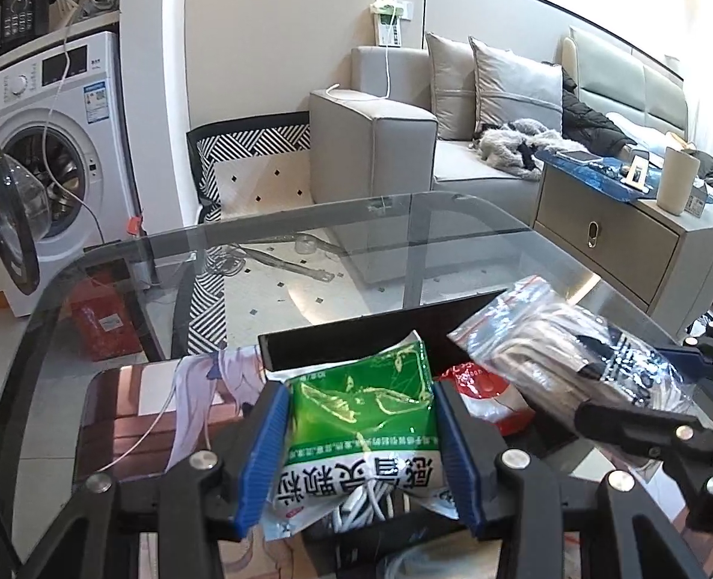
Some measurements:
Is the spot at pixel column 618, row 242 more remote from the camera than the spot at pixel column 373, row 339? Answer yes or no.

yes

Is the spot at pixel column 515, row 289 more remote from the camera than the spot at pixel column 355, row 95? Answer yes or no.

no

Is the spot at pixel column 127, row 18 more remote from the camera than the spot at pixel column 348, row 92? Answer yes or no.

no

I'm wondering how far the spot at pixel column 355, row 95 is from the spot at pixel column 618, row 242. Measure in centimeters.

97.7

